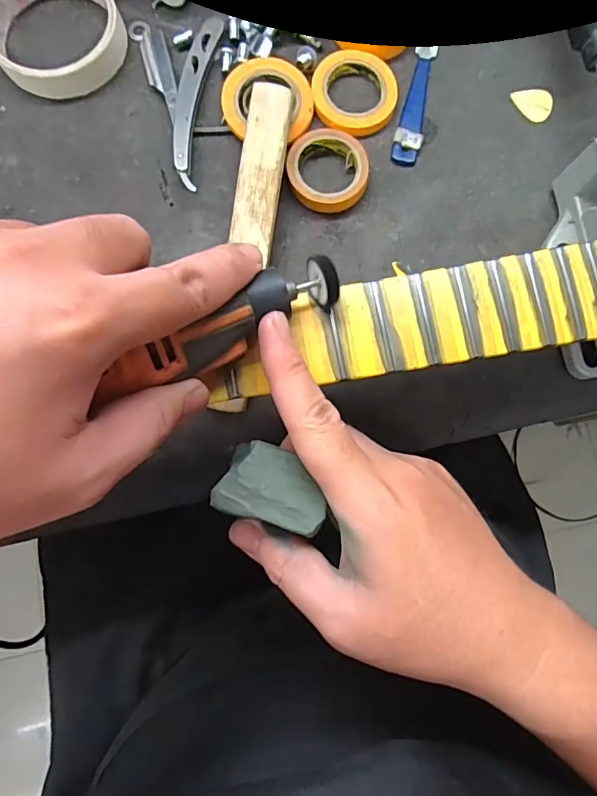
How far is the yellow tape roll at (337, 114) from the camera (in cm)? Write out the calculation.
Opposite edges: (311, 88), (398, 88)
True size ~ 5.9 cm
Apparent size = 398 - 311 = 87 px
Focal length ~ 480 px
Distance = focal length * true size / apparent size = 480 * 5.9 / 87 = 32.6 cm
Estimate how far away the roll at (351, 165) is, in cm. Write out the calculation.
Opposite edges: (327, 127), (327, 214)
True size ~ 5.6 cm
Apparent size = 214 - 127 = 87 px
Distance = focal length * true size / apparent size = 480 * 5.6 / 87 = 30.9 cm
